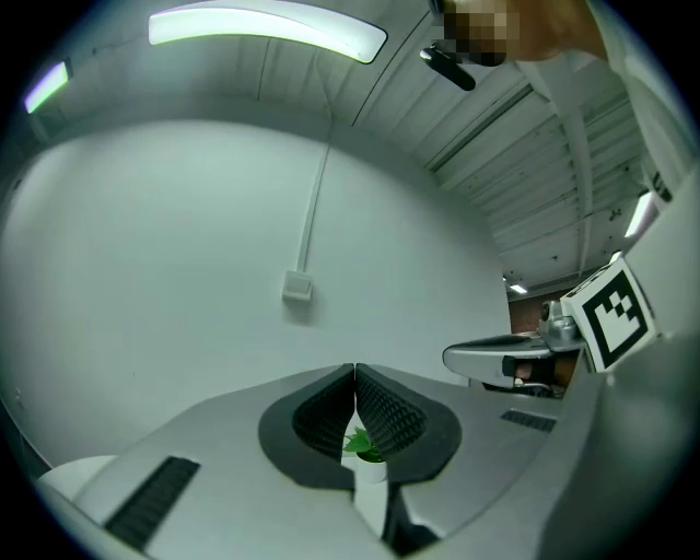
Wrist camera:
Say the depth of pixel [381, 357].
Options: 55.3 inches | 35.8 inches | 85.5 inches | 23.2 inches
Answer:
23.2 inches
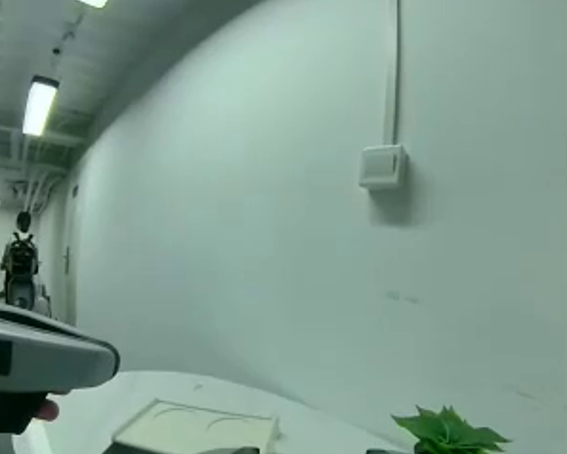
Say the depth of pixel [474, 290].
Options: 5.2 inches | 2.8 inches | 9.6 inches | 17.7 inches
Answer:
17.7 inches
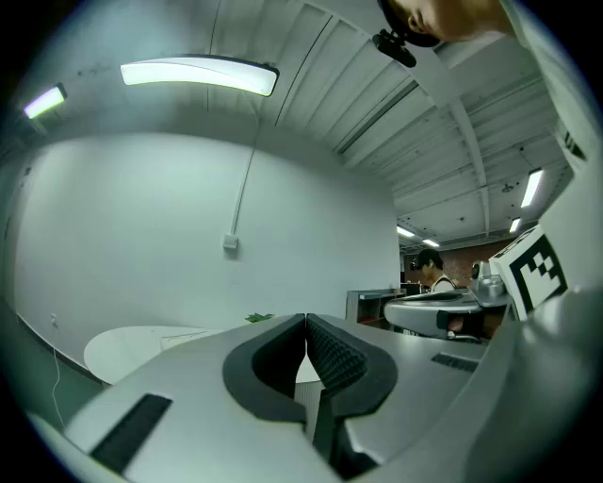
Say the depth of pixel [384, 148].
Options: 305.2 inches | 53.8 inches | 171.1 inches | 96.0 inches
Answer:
53.8 inches
